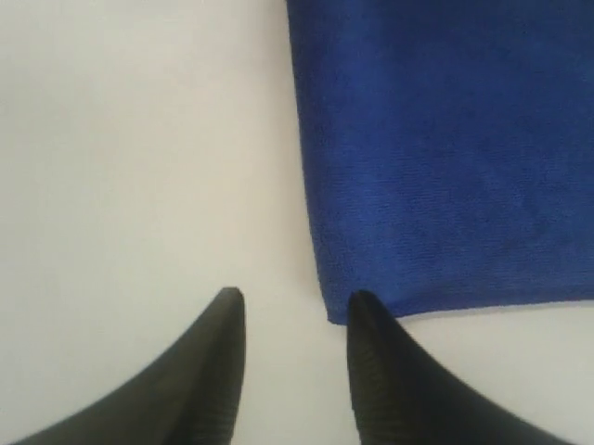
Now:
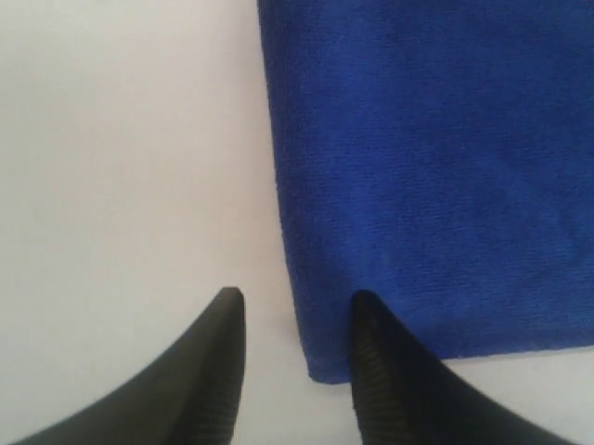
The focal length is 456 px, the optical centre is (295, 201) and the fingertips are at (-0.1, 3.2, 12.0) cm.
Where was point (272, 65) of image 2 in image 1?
[301, 79]
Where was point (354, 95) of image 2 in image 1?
[365, 102]
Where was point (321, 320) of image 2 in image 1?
[337, 273]
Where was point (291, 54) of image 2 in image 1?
[316, 71]
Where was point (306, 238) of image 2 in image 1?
[327, 213]
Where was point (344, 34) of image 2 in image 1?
[359, 54]
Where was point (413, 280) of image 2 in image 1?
[409, 249]
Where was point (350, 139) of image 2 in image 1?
[361, 137]
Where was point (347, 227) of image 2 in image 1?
[359, 206]
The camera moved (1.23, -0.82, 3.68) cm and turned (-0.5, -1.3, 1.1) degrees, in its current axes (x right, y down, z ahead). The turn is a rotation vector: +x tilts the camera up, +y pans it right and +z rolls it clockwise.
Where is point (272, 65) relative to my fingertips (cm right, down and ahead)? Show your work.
Same point in image 1: (301, 79)
Lens distortion: small
Corrected for the turn = (301, 79) rotated by (0.5, 1.3, -1.1) degrees = (309, 74)
Parallax in x = 309 − 272 = 37 px
Pixels from centre = 309 − 295 = 14 px
Depth = (focal length × move right − pixels from centre × move ahead) / parallax = (456 × 1.23 − 14 × 3.68) / 37 = (560.88 − 51.52) / 37 = 509.36 / 37 = 13.8 cm
Right of the camera = (x − centre x) × depth / focal length = (272 − 295) × 13.8 / 456 = -0.7 cm
Down from the camera = (y − centre y) × depth / focal length = (65 − 201) × 13.8 / 456 = -4.1 cm
From the fingertips = (right, down, depth) − fingertips = (-0.7, -4.1, 13.8) − (-0.1, 3.2, 12.0) = (-0.6, -7.3, 1.8) cm
Between the fingers? no
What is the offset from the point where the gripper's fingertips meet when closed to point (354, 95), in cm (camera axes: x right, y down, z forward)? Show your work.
Same point in image 1: (365, 102)
Lens distortion: small
Corrected for the turn = (365, 102) rotated by (0.5, 1.3, -1.1) degrees = (374, 96)
Parallax in x = 374 − 354 = 20 px
Pixels from centre = 374 − 295 = 79 px
Depth = (focal length × move right − pixels from centre × move ahead) / parallax = (456 × 1.23 − 79 × 3.68) / 20 = (560.88 − 290.72) / 20 = 270.16 / 20 = 13.5 cm
Right of the camera = (x − centre x) × depth / focal length = (354 − 295) × 13.5 / 456 = 1.7 cm
Down from the camera = (y − centre y) × depth / focal length = (95 − 201) × 13.5 / 456 = -3.1 cm
From the fingertips = (right, down, depth) − fingertips = (1.7, -3.1, 13.5) − (-0.1, 3.2, 12.0) = (1.8, -6.3, 1.5) cm
Between the fingers? no
